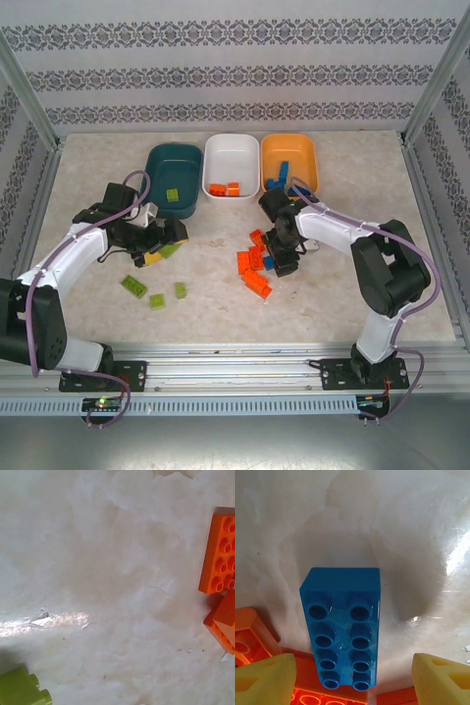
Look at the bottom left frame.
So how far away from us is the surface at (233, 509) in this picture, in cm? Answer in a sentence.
The surface at (233, 509) appears at a camera distance of 26.7 cm.

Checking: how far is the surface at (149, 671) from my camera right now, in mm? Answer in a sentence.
Looking through the camera, the surface at (149, 671) is about 274 mm away.

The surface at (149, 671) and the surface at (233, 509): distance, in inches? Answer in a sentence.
The surface at (149, 671) and the surface at (233, 509) sit about 5.8 in from each other.

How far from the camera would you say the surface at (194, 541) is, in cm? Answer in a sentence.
The surface at (194, 541) is at a depth of 25.2 cm.

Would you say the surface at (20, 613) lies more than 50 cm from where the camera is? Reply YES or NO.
NO.

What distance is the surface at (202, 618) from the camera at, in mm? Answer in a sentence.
The estimated depth of the surface at (202, 618) from the camera is 293 mm.

